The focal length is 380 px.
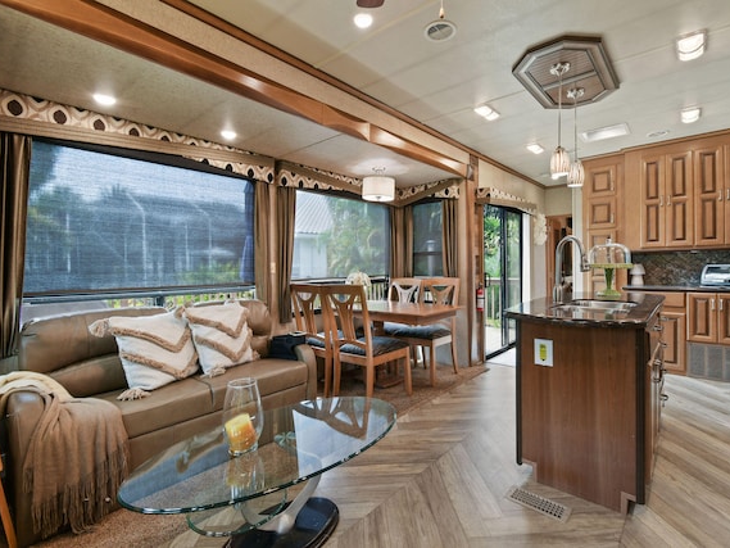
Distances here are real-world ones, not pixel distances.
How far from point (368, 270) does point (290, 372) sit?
7.57 ft

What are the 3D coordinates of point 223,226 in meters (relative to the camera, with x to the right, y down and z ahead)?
(-1.25, -0.42, 3.43)

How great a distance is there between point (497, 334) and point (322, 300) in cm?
332

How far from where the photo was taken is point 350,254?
4.64m

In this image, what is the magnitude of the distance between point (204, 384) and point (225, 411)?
1046mm

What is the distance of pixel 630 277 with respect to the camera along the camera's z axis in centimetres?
453

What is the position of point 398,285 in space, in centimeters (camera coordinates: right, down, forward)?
(42, 14, 470)

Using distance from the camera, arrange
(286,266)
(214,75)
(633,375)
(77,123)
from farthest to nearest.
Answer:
(286,266) > (77,123) > (214,75) > (633,375)

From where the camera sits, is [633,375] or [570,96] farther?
[570,96]

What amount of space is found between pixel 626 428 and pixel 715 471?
37.0 inches

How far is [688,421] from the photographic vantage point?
280 cm

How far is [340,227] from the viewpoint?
452cm

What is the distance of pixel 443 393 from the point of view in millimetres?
3532

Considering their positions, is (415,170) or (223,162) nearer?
(223,162)

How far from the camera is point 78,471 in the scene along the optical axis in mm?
1786

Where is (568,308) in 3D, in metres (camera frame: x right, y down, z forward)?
(1.28, 0.22, 2.33)

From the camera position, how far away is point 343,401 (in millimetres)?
2111

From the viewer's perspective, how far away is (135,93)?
2.30 meters

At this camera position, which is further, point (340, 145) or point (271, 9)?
point (340, 145)

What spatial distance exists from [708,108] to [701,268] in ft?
6.19

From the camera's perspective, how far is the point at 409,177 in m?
4.45

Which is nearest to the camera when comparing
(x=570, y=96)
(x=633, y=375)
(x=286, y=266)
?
(x=633, y=375)

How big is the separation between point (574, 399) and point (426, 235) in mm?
3247
